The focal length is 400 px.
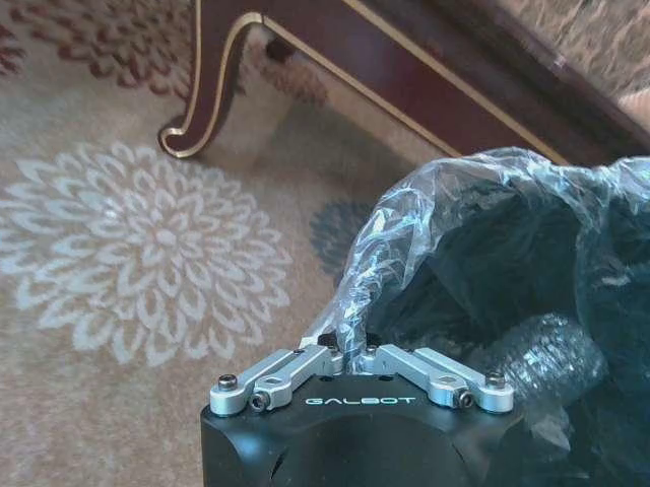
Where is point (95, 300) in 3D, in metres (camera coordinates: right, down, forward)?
(-0.304, 0.068, 0.526)

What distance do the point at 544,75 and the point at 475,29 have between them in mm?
118

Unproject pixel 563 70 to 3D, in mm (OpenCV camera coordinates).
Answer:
(324, -245, 542)

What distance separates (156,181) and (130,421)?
16.31 inches

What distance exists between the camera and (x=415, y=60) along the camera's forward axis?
586 millimetres

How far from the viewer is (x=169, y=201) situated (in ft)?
2.289

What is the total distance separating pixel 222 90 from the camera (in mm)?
678

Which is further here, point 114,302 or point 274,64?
point 274,64

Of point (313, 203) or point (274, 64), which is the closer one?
point (313, 203)

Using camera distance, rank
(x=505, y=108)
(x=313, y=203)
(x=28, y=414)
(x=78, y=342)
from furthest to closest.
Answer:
1. (x=313, y=203)
2. (x=505, y=108)
3. (x=78, y=342)
4. (x=28, y=414)

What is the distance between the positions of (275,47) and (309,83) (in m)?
0.152

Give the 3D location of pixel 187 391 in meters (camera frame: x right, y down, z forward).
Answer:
(-0.180, 0.185, 0.518)

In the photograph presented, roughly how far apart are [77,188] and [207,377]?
35.9 cm

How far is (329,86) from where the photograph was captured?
139.9 centimetres

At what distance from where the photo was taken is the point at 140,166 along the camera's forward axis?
71.1 centimetres

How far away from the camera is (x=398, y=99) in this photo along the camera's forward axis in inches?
24.85

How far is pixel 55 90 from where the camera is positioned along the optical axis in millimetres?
714

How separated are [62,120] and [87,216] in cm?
21.5

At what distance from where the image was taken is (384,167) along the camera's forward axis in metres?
1.238

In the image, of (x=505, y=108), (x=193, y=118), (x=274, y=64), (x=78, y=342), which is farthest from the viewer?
(x=274, y=64)

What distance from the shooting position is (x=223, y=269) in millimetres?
671

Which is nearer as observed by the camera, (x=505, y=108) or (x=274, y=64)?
(x=505, y=108)

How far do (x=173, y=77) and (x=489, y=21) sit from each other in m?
0.715
